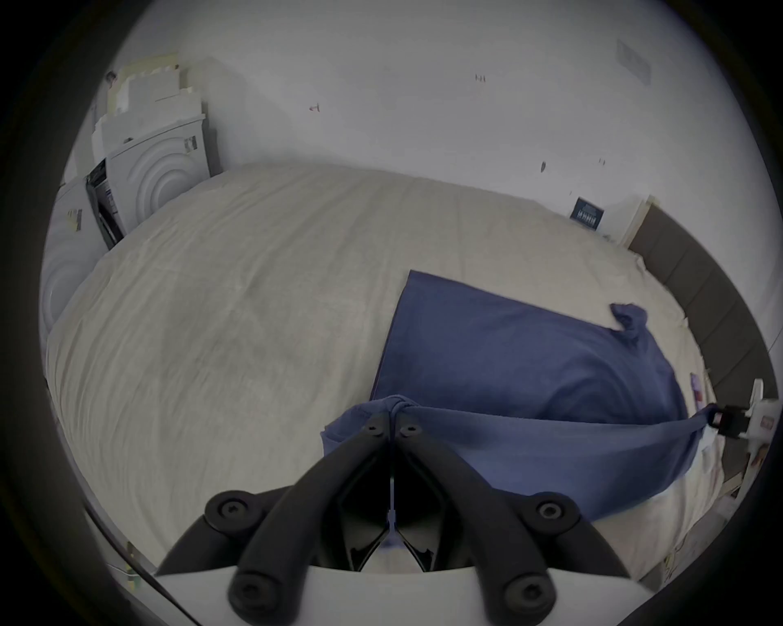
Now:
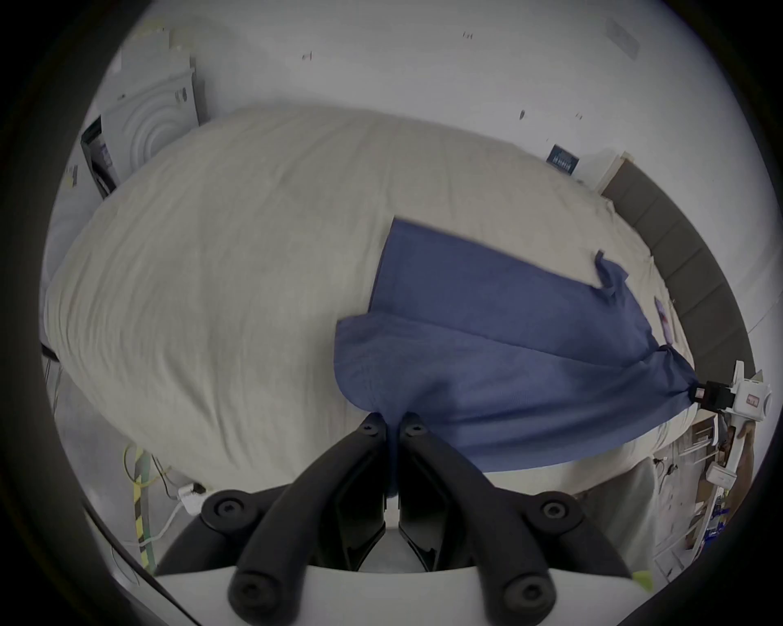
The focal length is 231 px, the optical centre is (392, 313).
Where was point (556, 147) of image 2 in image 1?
[579, 200]
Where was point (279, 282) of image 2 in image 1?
[230, 465]
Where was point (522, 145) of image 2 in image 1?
[543, 203]
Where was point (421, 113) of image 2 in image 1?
[434, 173]
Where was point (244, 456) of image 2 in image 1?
out of view
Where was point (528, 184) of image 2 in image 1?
[557, 264]
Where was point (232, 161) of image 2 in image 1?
[210, 250]
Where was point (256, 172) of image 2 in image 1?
[227, 275]
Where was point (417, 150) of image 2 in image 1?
[423, 234]
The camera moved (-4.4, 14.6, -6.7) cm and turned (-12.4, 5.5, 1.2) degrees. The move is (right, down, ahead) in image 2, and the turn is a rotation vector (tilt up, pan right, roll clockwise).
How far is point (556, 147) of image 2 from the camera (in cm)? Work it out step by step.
Match in image 1: (579, 200)
Lens distortion: too large to triangulate
Depth ≈ 74.8 cm
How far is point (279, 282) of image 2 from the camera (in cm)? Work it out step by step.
Match in image 1: (230, 465)
Lens distortion: too large to triangulate
Depth ≈ 23.1 cm
